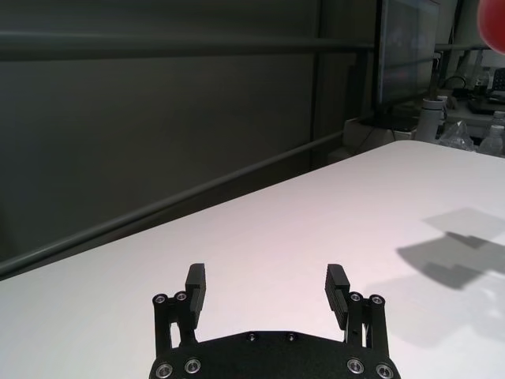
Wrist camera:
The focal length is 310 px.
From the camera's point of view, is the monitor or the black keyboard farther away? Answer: The black keyboard.
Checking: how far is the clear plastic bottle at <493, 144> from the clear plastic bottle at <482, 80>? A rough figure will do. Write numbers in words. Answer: One hundred forty centimetres.
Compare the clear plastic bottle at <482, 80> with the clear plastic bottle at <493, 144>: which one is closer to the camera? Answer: The clear plastic bottle at <493, 144>.
